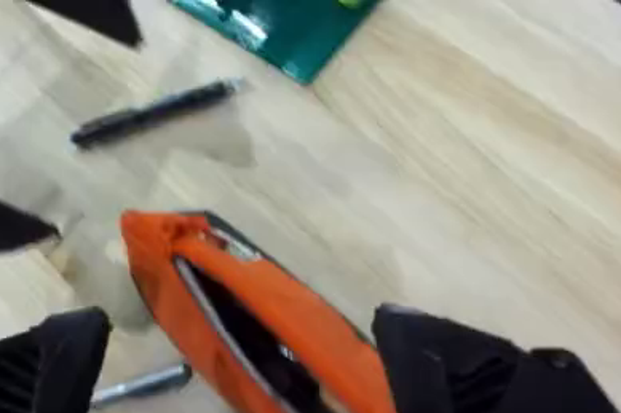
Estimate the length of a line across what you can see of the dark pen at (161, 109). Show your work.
Real size: about 13.8 cm
Opposite edges: (73, 139), (241, 83)
Size in pixels = sqrt((241 - 73)^2 + (139 - 83)^2) = 177 px
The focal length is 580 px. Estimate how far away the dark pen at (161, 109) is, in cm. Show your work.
Distance = focal length * real size / size in pixels = 580 * 13.8 / 177 = 45.2 cm
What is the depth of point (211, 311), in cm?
30.5
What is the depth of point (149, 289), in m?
0.359
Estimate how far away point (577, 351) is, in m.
0.347
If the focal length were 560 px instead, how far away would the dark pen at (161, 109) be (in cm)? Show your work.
Distance = focal length * real size / size in pixels = 560 * 13.8 / 177 = 43.7 cm
